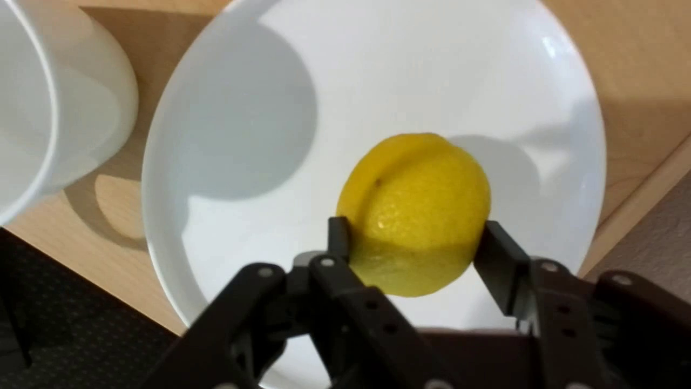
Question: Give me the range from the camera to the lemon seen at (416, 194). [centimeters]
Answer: 15.0

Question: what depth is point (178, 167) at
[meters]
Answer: 0.203

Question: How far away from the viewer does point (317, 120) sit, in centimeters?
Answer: 21.7

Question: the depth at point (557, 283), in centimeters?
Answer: 11.6

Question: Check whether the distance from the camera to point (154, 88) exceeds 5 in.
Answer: Yes.

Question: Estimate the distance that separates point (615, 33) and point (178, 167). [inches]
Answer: 10.3

